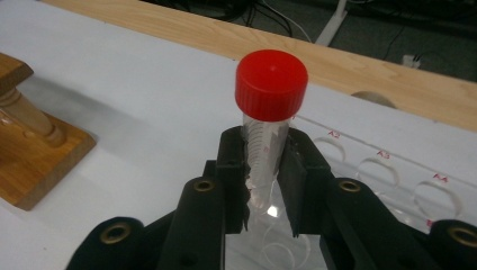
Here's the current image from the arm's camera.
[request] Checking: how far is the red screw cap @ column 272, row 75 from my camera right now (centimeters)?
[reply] 5.7 centimeters
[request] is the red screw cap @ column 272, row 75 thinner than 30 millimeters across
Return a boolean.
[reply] True
